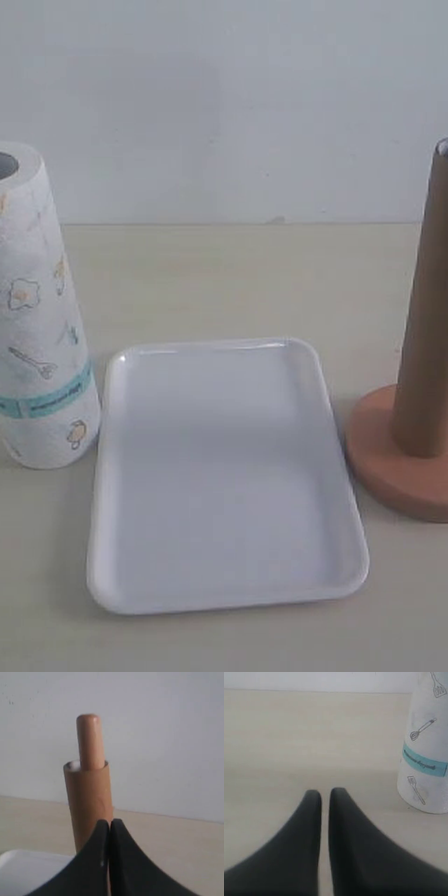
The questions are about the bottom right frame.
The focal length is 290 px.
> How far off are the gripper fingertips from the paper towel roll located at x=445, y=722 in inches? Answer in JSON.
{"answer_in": 8.8}
